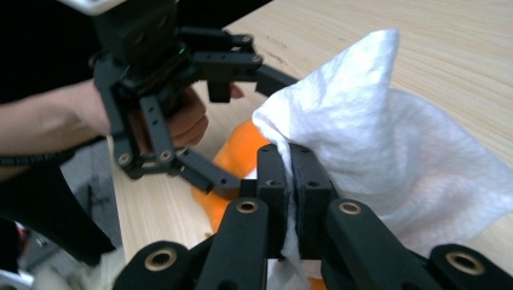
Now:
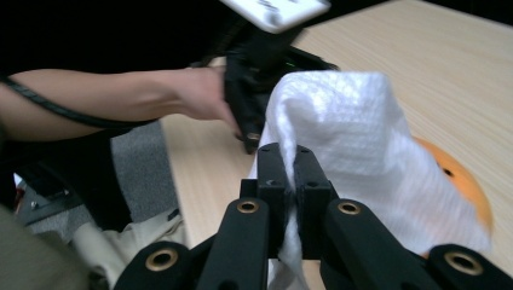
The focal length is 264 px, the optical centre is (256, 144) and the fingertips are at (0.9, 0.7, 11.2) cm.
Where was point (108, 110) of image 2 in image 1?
[16, 146]
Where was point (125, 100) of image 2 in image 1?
[30, 132]
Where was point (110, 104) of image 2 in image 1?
[16, 139]
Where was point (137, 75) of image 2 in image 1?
[35, 100]
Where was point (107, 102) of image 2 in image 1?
[11, 137]
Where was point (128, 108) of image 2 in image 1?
[39, 139]
